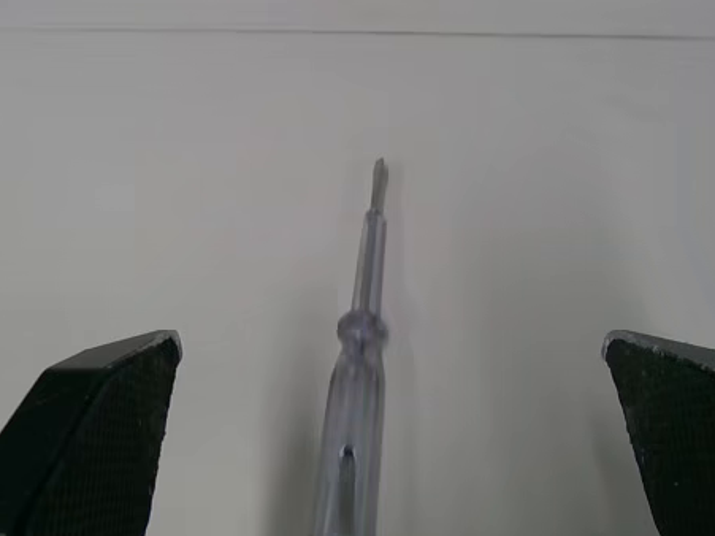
The distance between the camera and the spot at pixel (596, 259) comes out to 18.5 cm.
Seen from the camera, the spot at pixel (121, 403) lies at a depth of 7.6 cm.
Measured from the camera, the farther of the spot at pixel (282, 351) and the spot at pixel (395, 156) is the spot at pixel (395, 156).
The spot at pixel (406, 254) sits 18.1 cm from the camera.
